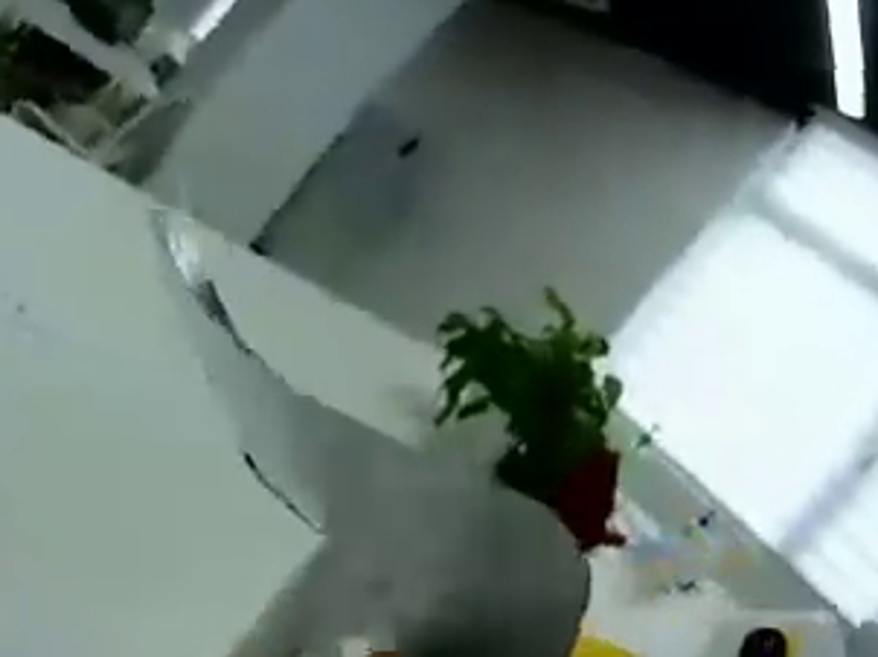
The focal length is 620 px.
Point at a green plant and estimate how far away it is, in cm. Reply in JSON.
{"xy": [539, 379], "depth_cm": 107.6}
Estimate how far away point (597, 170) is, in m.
2.974
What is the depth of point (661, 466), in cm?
238.2
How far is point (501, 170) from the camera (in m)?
3.228
